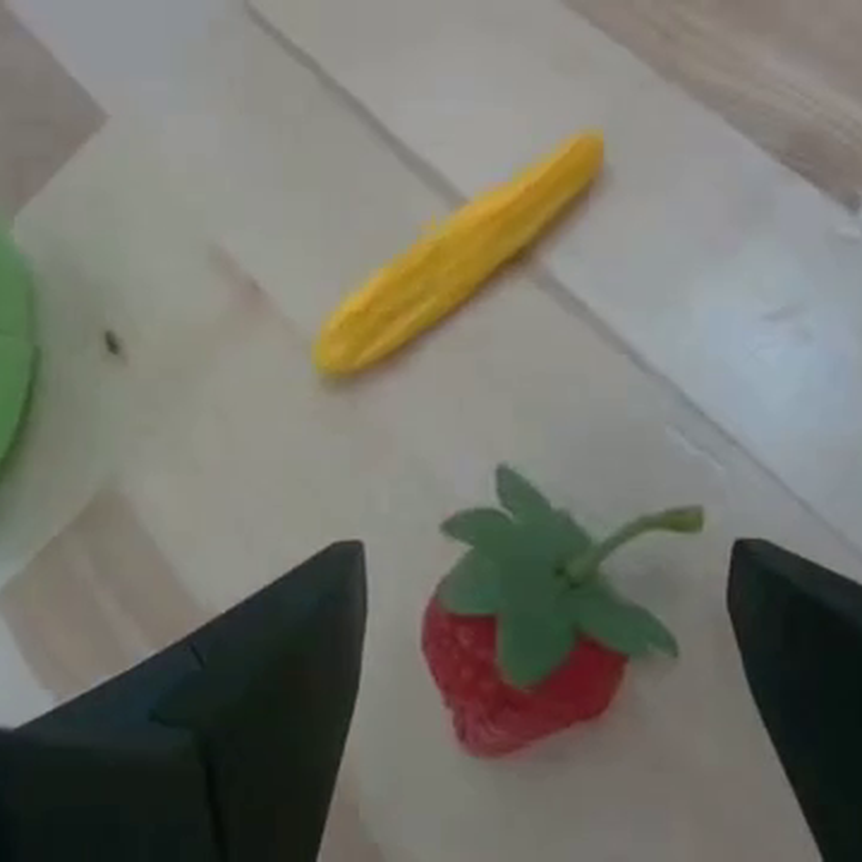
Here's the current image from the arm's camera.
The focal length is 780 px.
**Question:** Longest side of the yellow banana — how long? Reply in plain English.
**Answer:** 7.0 cm or so.

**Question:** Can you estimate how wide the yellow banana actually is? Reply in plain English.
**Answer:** Best guess: 1.4 cm.

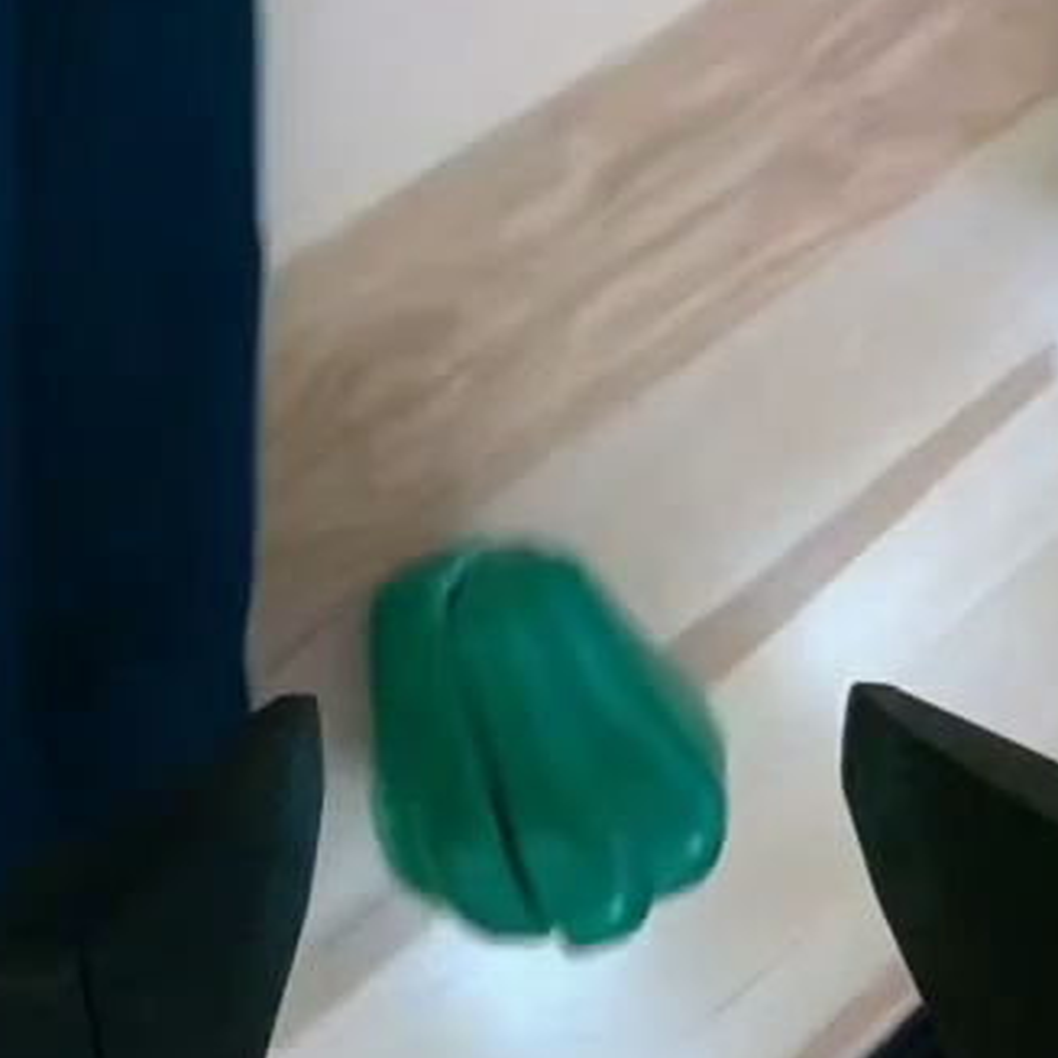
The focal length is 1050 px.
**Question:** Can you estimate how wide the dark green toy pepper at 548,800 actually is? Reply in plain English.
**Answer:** Best guess: 4.5 cm.

